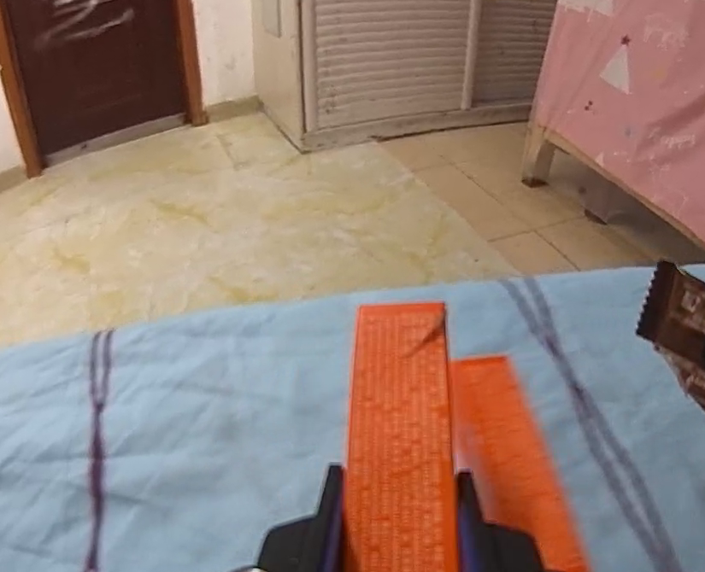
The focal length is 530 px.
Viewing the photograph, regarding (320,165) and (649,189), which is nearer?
(649,189)

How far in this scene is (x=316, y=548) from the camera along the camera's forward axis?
83mm

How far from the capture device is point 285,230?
166.6cm

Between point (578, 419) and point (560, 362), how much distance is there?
0.103 feet

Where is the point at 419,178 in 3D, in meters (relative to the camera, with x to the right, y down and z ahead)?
(0.241, -0.404, 1.920)

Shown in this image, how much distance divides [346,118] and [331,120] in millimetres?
68

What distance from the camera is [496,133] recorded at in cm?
227.0

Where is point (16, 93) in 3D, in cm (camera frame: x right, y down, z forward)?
(-149.3, -90.9, 188.7)

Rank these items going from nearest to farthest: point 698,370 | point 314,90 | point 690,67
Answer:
point 698,370, point 690,67, point 314,90

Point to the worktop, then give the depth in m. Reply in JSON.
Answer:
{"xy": [49, 506], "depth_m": 0.165}

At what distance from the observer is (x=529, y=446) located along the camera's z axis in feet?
0.525

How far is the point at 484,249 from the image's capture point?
1579 mm

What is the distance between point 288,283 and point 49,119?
1.596 meters

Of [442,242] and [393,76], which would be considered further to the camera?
[393,76]

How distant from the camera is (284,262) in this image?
5.028ft

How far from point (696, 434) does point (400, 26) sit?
6.700 ft

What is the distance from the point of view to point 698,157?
1204 mm

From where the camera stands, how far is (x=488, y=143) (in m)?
2.192
